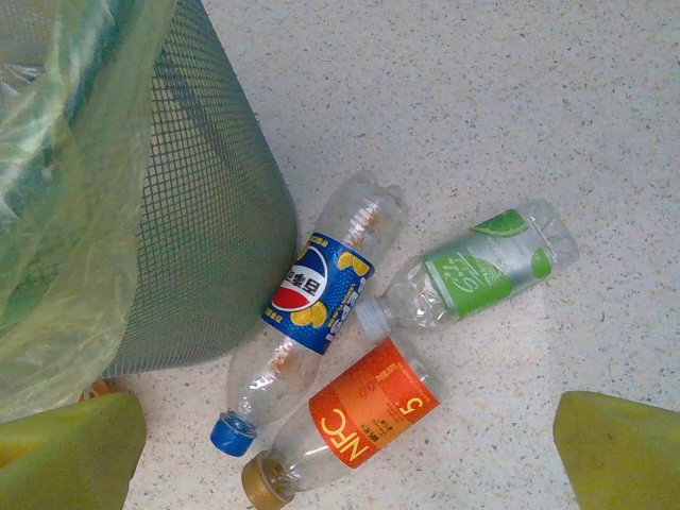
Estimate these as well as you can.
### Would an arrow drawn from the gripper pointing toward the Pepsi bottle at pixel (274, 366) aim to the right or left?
left

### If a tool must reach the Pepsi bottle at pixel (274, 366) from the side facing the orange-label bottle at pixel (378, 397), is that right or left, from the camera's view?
right

